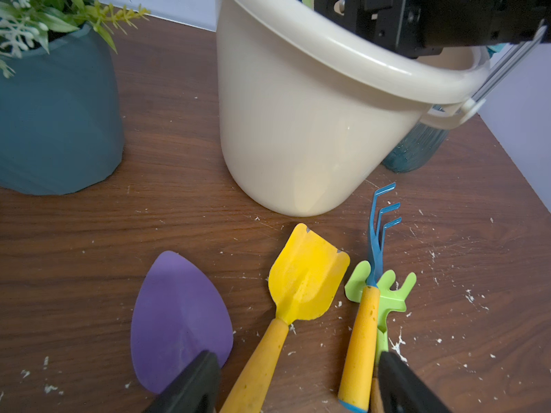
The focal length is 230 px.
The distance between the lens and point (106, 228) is 22 cm.
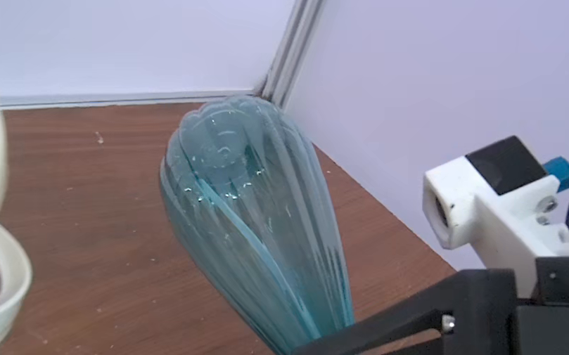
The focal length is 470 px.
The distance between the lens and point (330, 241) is 21 cm.
